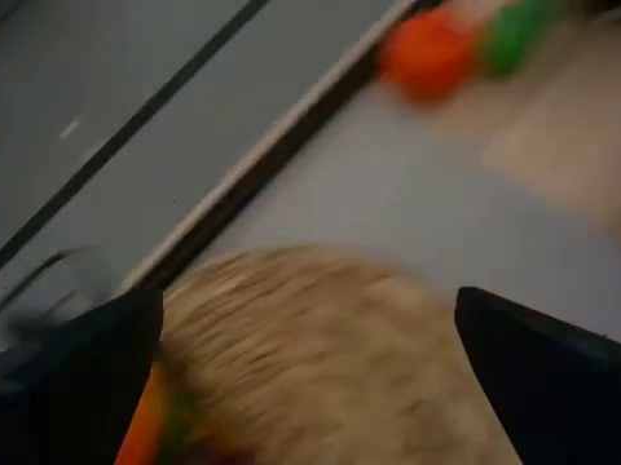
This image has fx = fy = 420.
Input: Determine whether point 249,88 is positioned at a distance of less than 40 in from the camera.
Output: no
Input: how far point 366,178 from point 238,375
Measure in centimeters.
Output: approx 21 cm
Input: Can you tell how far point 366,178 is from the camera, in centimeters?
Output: I'd say 40 cm.
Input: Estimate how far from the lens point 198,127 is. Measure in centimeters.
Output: 140 cm from the camera.
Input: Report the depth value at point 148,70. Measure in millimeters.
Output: The camera is 1610 mm from point 148,70.
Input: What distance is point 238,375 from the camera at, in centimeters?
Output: 34 cm, roughly.
